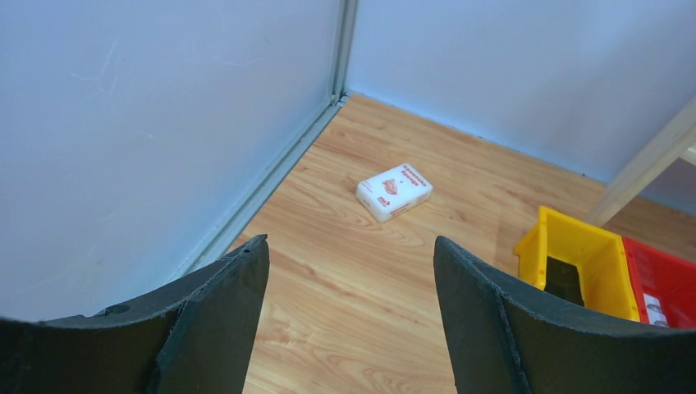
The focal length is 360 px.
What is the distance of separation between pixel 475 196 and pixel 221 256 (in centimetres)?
42.8

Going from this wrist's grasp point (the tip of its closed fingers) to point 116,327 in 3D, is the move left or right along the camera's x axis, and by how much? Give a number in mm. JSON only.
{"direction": "left", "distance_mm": 35}

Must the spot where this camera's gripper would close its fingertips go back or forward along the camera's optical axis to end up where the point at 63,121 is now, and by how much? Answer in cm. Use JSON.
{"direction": "forward", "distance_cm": 10.8}

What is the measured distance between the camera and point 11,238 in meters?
0.25

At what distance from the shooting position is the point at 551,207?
63.8 cm

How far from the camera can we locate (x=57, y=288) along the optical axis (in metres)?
0.30

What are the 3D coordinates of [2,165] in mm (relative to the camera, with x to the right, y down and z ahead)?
(-232, -23, 231)

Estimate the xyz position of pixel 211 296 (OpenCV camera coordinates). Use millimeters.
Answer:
(-35, 24, 87)

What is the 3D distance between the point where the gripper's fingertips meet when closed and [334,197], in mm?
419

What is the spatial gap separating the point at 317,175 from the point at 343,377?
1.041ft

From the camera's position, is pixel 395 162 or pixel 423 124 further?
pixel 423 124

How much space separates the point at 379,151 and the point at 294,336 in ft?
1.23

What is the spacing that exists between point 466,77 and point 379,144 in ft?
0.73

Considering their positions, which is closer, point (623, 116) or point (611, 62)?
point (611, 62)

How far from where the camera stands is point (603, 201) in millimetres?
547

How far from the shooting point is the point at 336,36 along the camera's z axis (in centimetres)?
70.4

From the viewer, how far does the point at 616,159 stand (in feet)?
2.29

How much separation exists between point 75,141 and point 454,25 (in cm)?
61.6

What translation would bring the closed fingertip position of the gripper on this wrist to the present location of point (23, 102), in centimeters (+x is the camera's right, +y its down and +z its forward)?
(-21.5, -8.2, 8.0)

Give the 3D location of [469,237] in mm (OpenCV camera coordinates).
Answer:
(181, 58, 556)

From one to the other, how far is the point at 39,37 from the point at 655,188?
36.58 inches

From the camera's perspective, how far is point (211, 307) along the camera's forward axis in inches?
3.44

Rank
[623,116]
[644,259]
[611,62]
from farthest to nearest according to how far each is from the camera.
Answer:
[623,116] → [611,62] → [644,259]

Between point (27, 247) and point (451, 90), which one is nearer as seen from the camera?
point (27, 247)

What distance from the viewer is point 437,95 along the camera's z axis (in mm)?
745

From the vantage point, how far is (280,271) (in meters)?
0.46

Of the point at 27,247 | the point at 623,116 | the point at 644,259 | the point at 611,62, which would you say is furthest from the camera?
the point at 623,116
